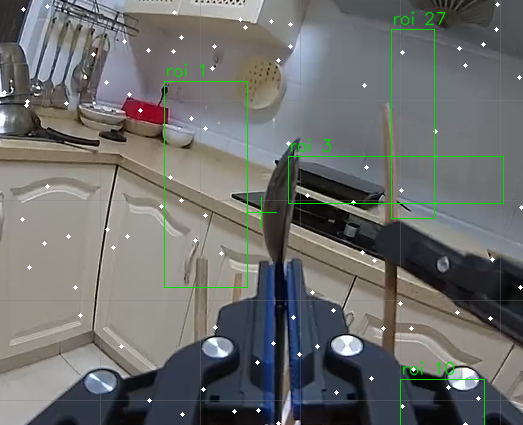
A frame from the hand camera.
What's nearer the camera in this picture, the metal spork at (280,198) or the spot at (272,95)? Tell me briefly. The metal spork at (280,198), I think.
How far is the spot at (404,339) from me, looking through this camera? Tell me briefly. Looks like 770 mm.
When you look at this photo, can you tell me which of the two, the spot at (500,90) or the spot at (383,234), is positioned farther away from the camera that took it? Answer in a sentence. The spot at (500,90) is the farther one.
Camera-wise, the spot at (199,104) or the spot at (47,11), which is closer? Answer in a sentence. The spot at (47,11) is closest.
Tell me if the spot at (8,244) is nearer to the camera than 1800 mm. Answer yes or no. Yes
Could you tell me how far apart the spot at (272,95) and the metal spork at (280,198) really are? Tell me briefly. Around 1415 mm.
